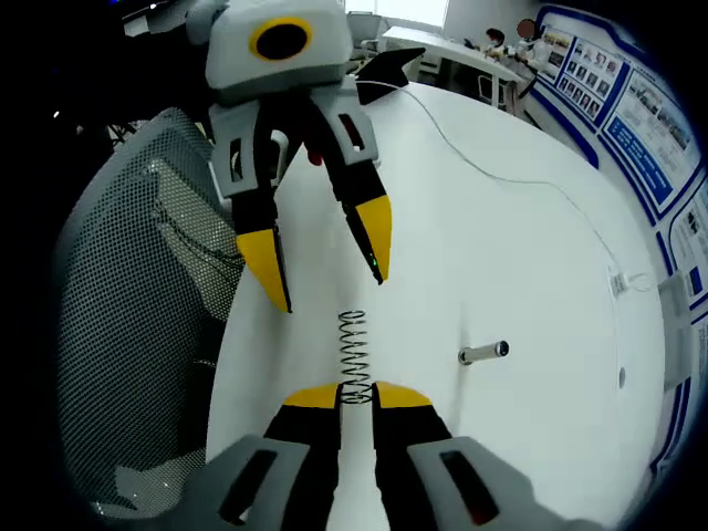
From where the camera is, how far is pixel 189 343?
0.574 ft

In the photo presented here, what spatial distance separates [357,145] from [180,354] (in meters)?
0.23

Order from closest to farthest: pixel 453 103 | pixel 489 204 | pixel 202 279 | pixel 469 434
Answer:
pixel 469 434
pixel 202 279
pixel 489 204
pixel 453 103

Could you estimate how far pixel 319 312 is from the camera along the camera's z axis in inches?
7.94

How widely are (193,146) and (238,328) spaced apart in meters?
0.18

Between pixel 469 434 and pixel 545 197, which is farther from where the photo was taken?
pixel 545 197

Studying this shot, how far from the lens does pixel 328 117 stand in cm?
11.1

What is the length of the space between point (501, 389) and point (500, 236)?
0.18 m

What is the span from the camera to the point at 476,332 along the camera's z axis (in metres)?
0.20

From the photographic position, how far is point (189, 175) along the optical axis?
16.0 cm

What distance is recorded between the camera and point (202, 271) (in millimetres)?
193

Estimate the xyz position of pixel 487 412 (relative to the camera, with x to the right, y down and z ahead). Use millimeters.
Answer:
(122, 132, 167)

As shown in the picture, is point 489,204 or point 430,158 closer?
point 489,204

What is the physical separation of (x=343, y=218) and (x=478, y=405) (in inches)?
9.20

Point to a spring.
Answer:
[354,354]

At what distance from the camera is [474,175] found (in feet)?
0.97

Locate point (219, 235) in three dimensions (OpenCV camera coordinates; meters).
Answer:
(-0.141, -0.039, 0.206)

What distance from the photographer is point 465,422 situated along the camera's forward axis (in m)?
0.16
